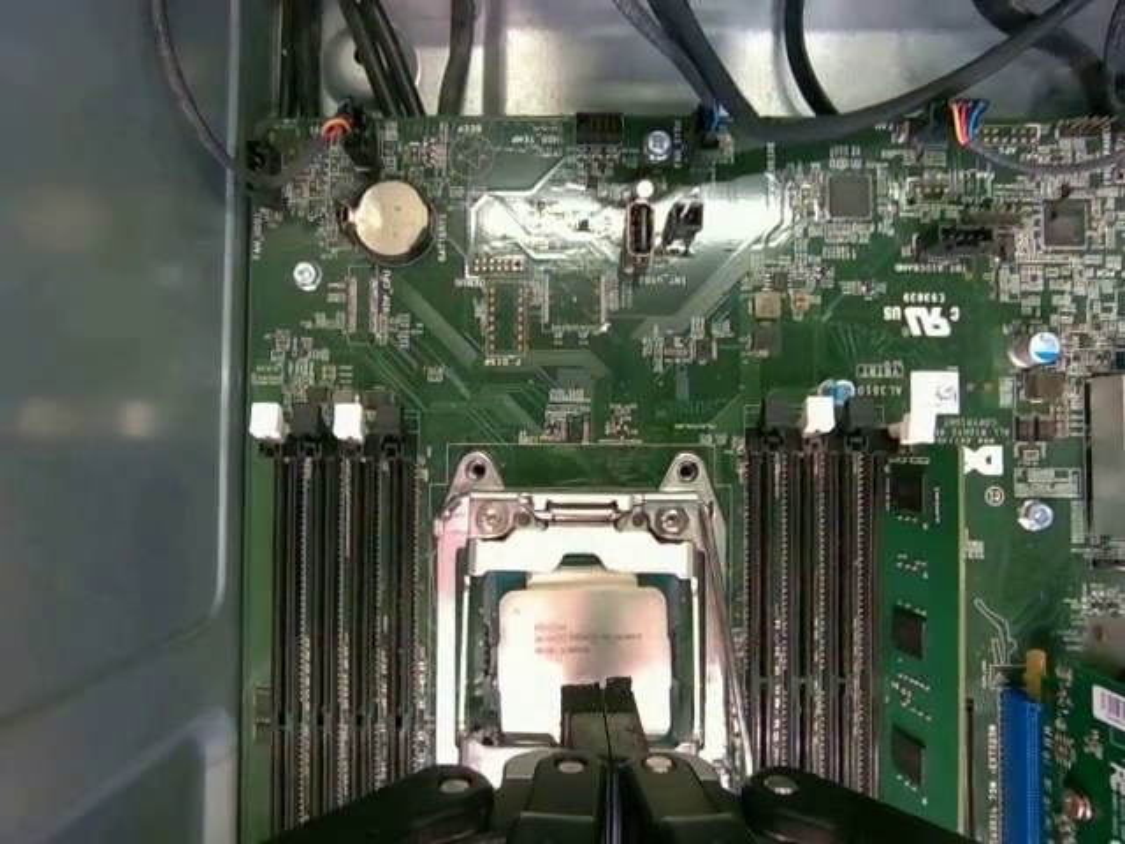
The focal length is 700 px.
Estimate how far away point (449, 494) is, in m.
0.183
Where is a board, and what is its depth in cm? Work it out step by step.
Location: (881, 273)
Edge pixels: (249, 476), (1087, 478)
Apparent size = sqrt((1087 - 249)^2 + (478 - 476)^2) = 838 px
Real size ≈ 22.2 cm
Depth = focal length * real size / apparent size = 700 * 22.2 / 838 = 18.5 cm
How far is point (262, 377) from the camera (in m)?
0.187
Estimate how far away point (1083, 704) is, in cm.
15.7
